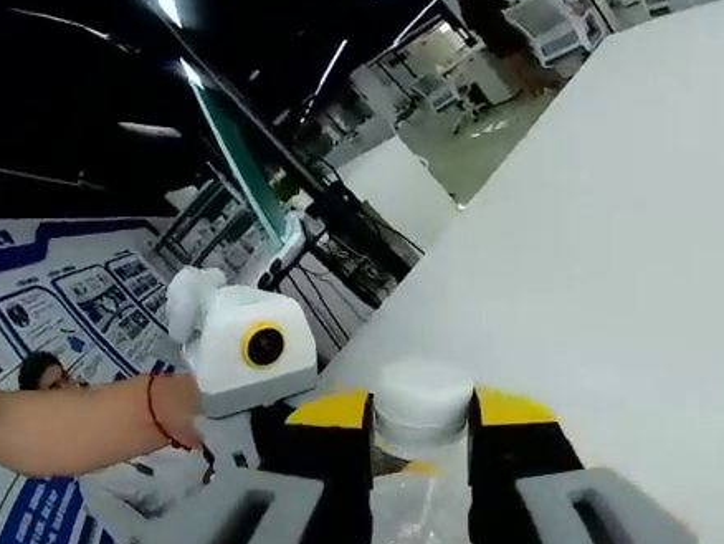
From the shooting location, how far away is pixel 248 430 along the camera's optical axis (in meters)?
0.170

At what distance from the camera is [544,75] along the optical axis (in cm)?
261.9

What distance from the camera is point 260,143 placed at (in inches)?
21.01

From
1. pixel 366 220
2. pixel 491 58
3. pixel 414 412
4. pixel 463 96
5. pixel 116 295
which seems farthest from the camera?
pixel 463 96

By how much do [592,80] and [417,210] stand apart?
1509 millimetres

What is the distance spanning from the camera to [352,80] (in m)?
5.022

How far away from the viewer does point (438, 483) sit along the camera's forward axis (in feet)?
0.693

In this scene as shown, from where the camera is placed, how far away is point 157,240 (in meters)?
4.533

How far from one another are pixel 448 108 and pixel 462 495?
4726mm

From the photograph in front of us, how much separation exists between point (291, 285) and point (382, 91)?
4459 millimetres

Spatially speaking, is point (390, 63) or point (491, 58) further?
point (390, 63)

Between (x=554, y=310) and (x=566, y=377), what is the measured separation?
0.066m

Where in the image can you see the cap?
(420, 402)

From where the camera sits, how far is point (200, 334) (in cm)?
17.3

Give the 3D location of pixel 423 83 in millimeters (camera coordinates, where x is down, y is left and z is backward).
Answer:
(-2470, -762, -4054)

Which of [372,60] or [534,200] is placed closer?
[534,200]

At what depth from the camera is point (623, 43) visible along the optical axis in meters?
0.449

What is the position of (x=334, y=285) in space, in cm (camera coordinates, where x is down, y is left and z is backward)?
(7.0, 14.3, -182.3)
